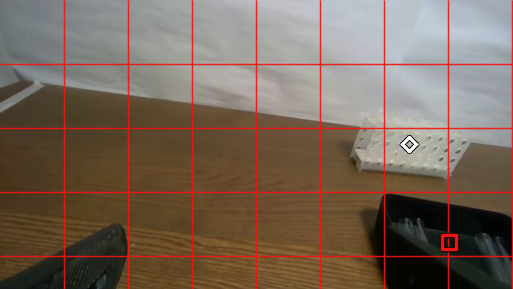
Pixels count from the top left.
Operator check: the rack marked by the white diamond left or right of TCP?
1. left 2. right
2
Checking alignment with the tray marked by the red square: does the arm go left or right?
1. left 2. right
2
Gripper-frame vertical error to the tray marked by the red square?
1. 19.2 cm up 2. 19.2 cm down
2
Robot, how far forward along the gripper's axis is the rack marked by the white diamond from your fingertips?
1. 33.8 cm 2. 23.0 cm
1
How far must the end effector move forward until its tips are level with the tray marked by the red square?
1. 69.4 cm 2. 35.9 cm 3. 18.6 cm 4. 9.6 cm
3
